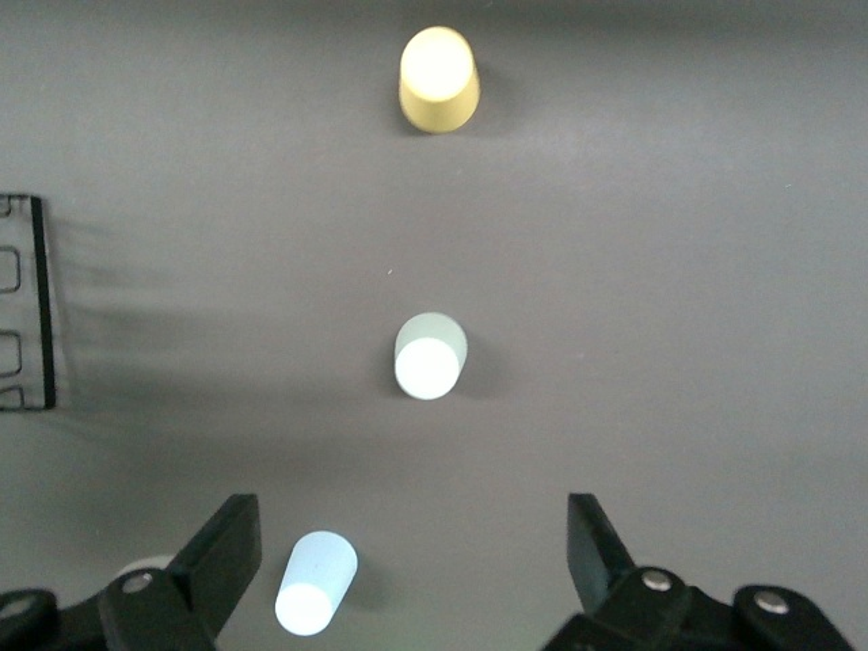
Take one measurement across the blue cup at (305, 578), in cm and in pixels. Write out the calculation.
Real size ≈ 6.4 cm
Edges: (286, 569), (342, 597)
Size in the image = √((342 − 286)² + (597 − 569)²) = 63 px
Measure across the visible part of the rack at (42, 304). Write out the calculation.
Real size ≈ 23.4 cm
Edges: (28, 194), (28, 410)
Size in the image = 410 − 194 = 216 px
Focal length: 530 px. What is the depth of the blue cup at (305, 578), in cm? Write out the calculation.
Depth = focal length × real size / size in the image = 530 × 6.4 / 63 = 53.8 cm
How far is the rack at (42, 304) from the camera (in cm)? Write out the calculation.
Depth = focal length × real size / size in the image = 530 × 23.4 / 216 = 57.4 cm
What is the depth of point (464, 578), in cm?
59.8
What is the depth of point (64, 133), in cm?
52.4
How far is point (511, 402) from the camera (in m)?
0.56
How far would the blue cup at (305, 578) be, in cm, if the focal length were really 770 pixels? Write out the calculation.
Depth = focal length × real size / size in the image = 770 × 6.4 / 63 = 78.2 cm
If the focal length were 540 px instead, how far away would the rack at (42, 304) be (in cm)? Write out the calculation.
Depth = focal length × real size / size in the image = 540 × 23.4 / 216 = 58.5 cm
